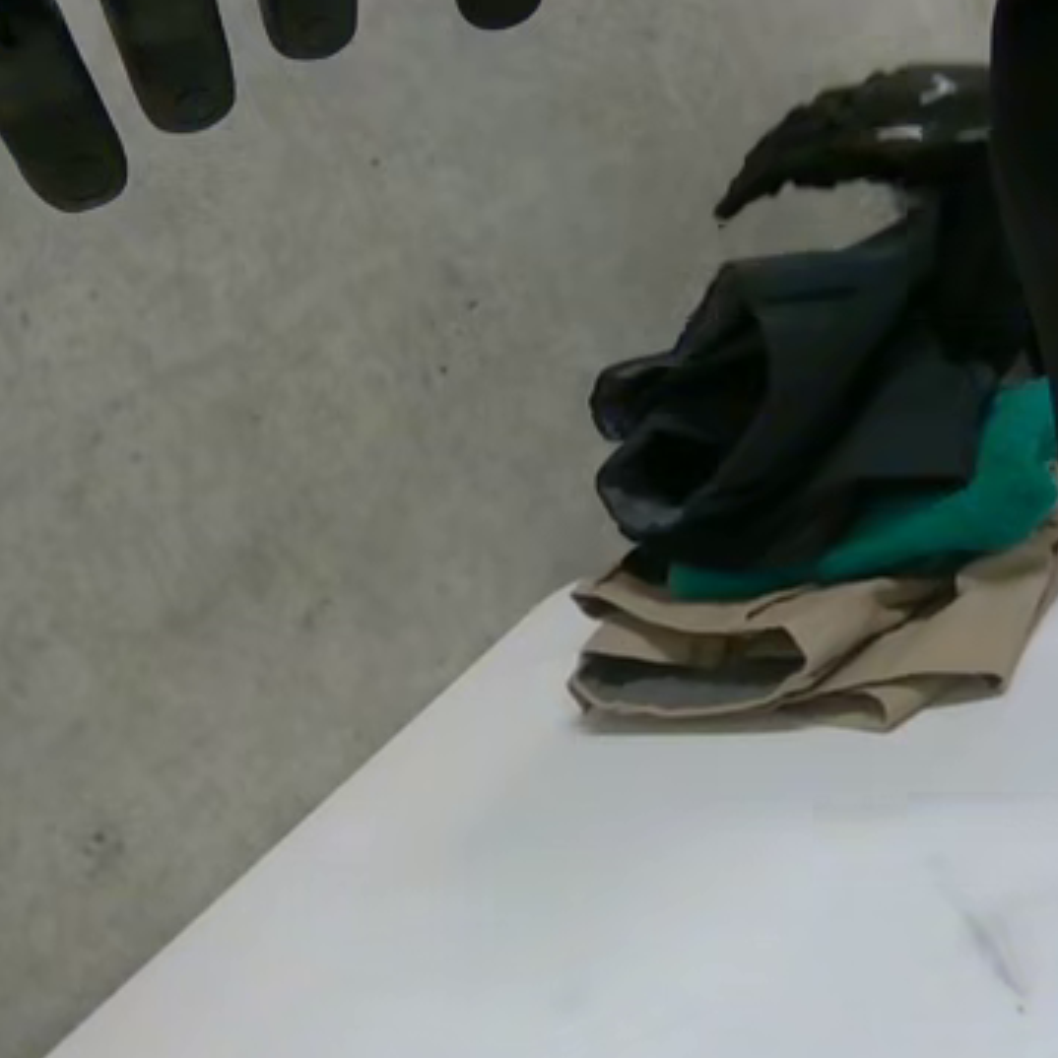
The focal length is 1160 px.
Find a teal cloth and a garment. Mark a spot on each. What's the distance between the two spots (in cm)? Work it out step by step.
Teal cloth: at (920, 533), depth ≈ 55.7 cm
Garment: at (873, 651), depth ≈ 53.7 cm
Offset across the image ≈ 6.1 cm
Depth offset = 55.7 − 53.7 = 2.0 cm
Total distance = √(offset across the image² + depth offset²) = √(6.1² + 2.0²) = 6.4 cm
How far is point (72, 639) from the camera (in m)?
0.694
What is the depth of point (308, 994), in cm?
54.0
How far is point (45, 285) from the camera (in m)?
0.734
